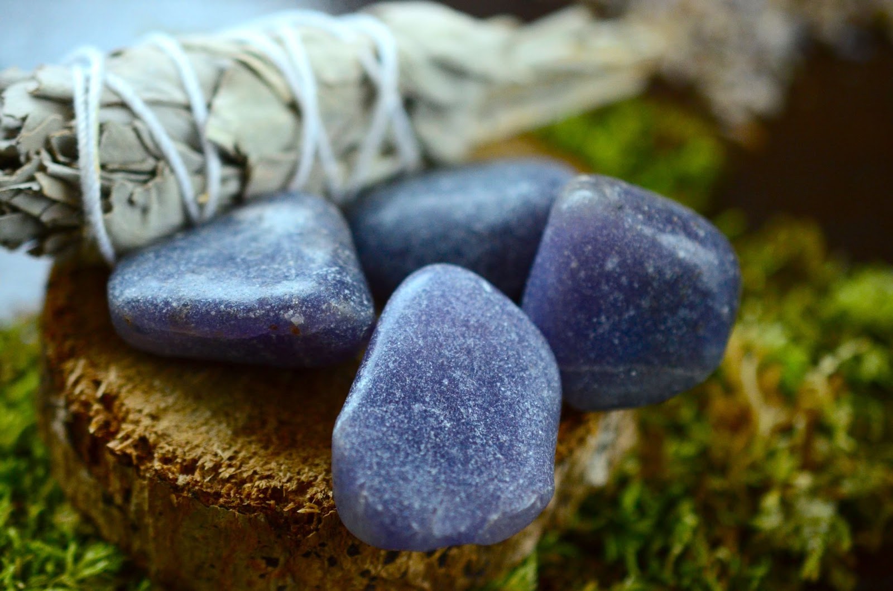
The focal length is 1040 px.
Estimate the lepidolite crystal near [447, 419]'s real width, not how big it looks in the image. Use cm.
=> 2.2 cm
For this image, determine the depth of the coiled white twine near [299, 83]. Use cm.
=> 13.4 cm
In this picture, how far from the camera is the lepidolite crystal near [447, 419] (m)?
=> 0.108 m
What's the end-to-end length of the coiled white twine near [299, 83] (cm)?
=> 4.2 cm
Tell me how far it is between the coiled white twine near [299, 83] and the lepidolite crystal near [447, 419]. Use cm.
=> 5.1 cm
